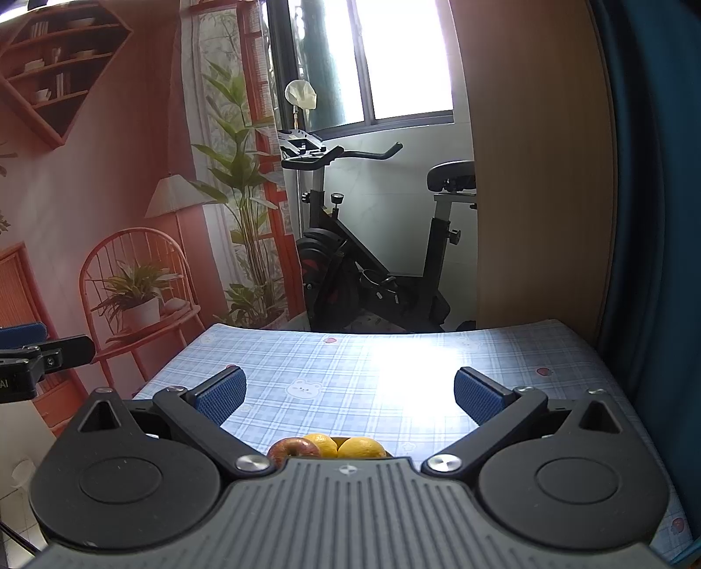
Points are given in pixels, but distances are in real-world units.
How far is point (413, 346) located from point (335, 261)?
78.5cm

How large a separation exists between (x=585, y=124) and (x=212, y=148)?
109.4cm

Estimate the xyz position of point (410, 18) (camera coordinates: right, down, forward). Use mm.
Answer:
(308, -1313, 1176)

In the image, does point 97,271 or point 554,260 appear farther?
point 97,271

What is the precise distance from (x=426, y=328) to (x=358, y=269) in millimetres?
361

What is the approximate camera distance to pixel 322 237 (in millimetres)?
1390

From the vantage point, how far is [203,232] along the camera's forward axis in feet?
3.43

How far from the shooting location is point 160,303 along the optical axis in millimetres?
955

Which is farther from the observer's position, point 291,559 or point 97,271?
point 97,271

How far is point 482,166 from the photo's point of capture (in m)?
0.62

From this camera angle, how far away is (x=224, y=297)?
114.7cm

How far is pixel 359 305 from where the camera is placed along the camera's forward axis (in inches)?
54.64

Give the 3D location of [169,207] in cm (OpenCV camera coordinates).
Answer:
(-57.0, -26.2, 92.9)

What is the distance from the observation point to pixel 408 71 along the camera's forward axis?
1.30 meters

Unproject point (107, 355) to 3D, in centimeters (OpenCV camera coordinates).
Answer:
(-74.9, 20.9, 81.6)

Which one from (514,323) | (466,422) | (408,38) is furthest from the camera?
(408,38)

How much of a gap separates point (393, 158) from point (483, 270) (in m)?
0.84

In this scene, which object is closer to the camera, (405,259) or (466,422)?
(466,422)

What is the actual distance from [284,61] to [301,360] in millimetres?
1742

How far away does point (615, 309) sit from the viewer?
481mm

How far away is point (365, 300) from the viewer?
4.417 feet

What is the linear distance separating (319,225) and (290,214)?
135mm

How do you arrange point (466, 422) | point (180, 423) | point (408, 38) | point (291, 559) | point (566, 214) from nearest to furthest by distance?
point (291, 559) < point (180, 423) < point (466, 422) < point (566, 214) < point (408, 38)
